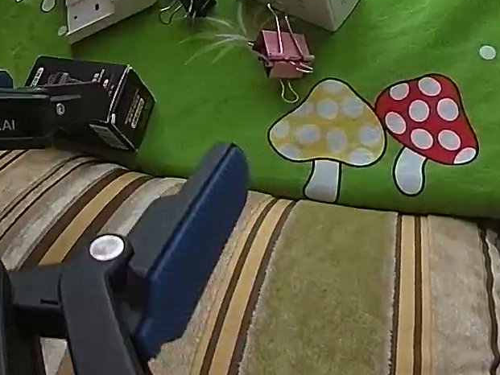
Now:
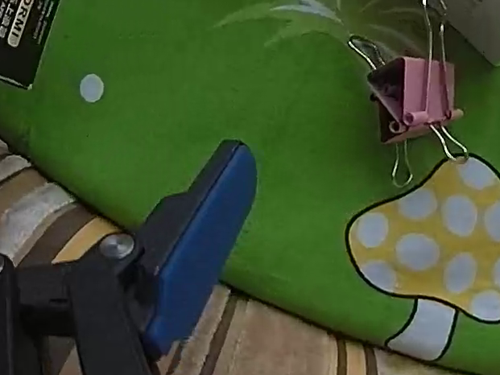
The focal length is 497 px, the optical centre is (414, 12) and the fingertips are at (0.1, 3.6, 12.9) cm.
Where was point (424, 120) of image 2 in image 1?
[282, 57]
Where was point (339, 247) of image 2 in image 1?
[265, 143]
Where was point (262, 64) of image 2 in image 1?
[212, 72]
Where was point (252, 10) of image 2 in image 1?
[203, 50]
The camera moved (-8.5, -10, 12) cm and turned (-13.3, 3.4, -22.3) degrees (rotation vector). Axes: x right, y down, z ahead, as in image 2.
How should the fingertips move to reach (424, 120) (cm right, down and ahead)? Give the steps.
Match in image 1: (282, 57)
Lens distortion: small
Without the rotation = (282, 57) rotated by (13.3, -3.4, 22.3) degrees = (263, -118)
Shift in y = -118 − 120 = -238 px
Pixels from centre = -118 − 12 = -130 px
Depth = (focal length × move down − pixels from centre × move ahead) ÷ shift = (497 × (-10) − (-130) × 12) ÷ (-238) = (-4970 − (-1560)) ÷ (-238) = -3410 ÷ (-238) = 14.3 cm
Right of the camera = (x − centre x) × depth ÷ focal length = (424 − 414) × 14.3 ÷ 497 = 0.3 cm
Down from the camera = (y − centre y) × depth ÷ focal length = (120 − 12) × 14.3 ÷ 497 = 3.1 cm
Offset = (right, down, depth) − fingertips = (0.3, 3.1, 14.3) − (0.1, 3.6, 12.9) = (0.2, -0.5, 1.4) cm
Between the fingers? maybe
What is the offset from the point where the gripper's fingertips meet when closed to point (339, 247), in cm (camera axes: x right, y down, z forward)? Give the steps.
Match in image 1: (265, 143)
Lens distortion: noticeable, but triangulation still works here
Without the rotation = (265, 143) rotated by (13.3, -3.4, 22.3) degrees = (219, -42)
Shift in y = -42 − 247 = -289 px
Pixels from centre = -42 − 12 = -54 px
Depth = (focal length × move down − pixels from centre × move ahead) ÷ shift = (497 × (-10) − (-54) × 12) ÷ (-289) = (-4970 − (-648)) ÷ (-289) = -4322 ÷ (-289) = 15.0 cm
Right of the camera ≈ -2.5 cm
Down from the camera ≈ 7.8 cm
Offset = (right, down, depth) − fingertips = (-2.5, 7.8, 15.0) − (0.1, 3.6, 12.9) = (-2.6, 4.2, 2.1) cm
Between the fingers? no
